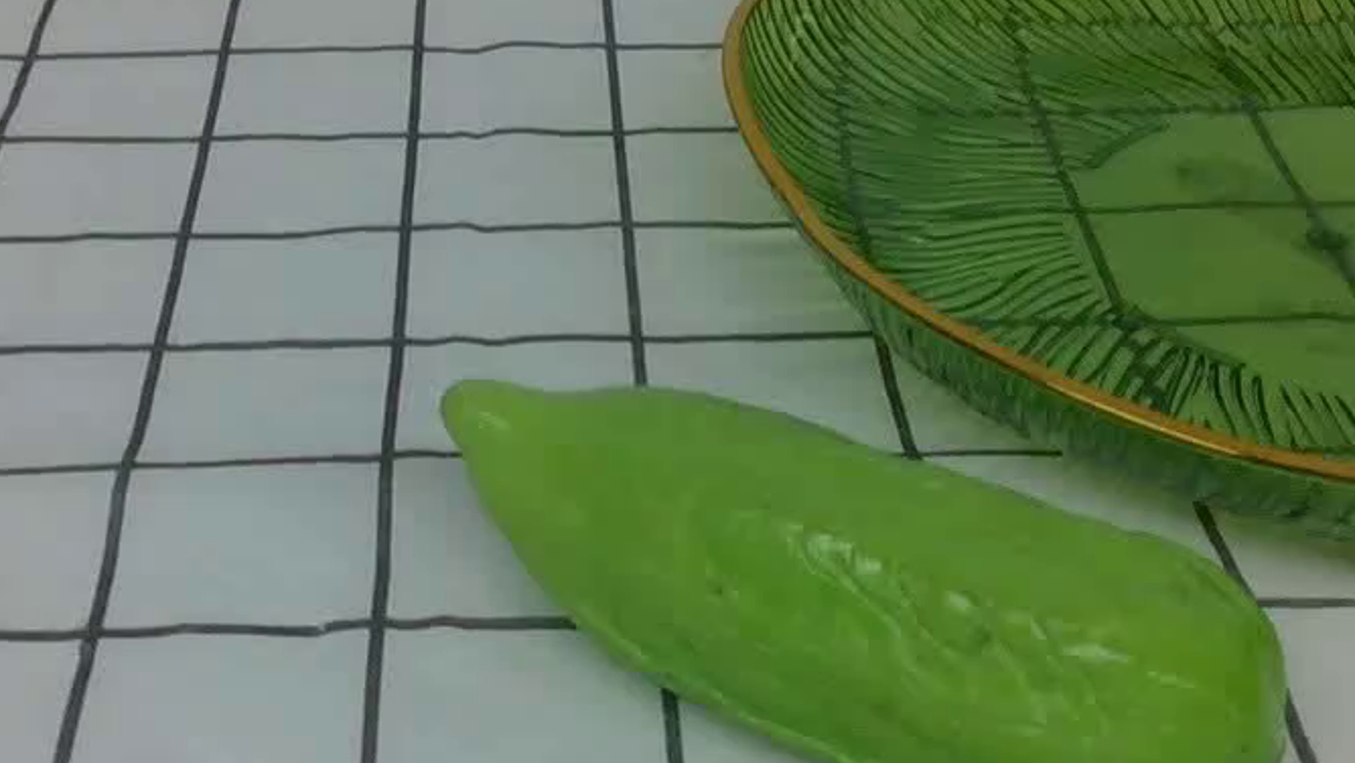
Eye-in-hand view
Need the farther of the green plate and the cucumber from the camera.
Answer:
The farther one is the green plate.
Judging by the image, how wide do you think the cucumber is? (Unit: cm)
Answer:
About 4.6 cm across.
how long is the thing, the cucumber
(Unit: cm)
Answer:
It comes to about 12.0 cm.
